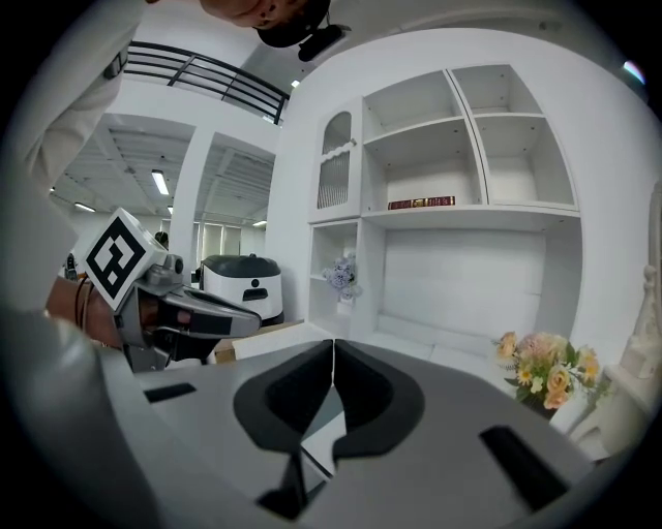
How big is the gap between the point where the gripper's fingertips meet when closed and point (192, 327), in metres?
0.122

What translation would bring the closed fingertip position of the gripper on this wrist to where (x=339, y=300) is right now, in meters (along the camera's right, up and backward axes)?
(0.051, -0.165, -0.832)

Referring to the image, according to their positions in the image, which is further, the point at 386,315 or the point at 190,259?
the point at 190,259

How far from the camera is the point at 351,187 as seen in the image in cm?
57.8

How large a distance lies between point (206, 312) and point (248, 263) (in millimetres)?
911

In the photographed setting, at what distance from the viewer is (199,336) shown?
0.113 meters

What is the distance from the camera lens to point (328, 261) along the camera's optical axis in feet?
2.767

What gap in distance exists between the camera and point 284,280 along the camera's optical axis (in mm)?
1416

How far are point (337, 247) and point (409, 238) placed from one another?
0.390 metres

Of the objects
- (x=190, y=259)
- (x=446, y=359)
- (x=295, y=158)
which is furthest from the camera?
(x=295, y=158)

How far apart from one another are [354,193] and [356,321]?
0.504 metres

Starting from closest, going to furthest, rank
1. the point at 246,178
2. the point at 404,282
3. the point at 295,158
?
the point at 404,282 → the point at 295,158 → the point at 246,178

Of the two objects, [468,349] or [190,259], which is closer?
[468,349]

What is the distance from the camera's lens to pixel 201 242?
4.726m

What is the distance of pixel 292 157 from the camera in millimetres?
1419

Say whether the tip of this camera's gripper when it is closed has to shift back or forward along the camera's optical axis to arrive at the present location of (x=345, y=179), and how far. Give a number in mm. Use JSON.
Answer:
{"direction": "forward", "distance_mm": 500}

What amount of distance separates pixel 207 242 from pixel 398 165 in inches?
257.39

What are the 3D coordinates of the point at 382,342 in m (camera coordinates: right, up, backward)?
(0.217, -0.341, -0.625)

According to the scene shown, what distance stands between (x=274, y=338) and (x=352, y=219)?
1.919ft

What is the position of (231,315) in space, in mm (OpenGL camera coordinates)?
(-100, -51, -135)

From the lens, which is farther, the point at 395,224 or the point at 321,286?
the point at 321,286

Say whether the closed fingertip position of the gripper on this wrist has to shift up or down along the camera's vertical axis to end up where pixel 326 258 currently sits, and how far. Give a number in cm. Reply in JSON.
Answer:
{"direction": "up", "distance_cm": 8.4}

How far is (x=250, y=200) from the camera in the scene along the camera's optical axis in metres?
3.747

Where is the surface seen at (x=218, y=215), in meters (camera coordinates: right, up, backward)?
(-3.968, 1.718, -4.619)

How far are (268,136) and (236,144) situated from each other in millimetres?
423

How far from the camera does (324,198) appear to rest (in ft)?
2.260

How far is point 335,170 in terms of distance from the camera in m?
0.643
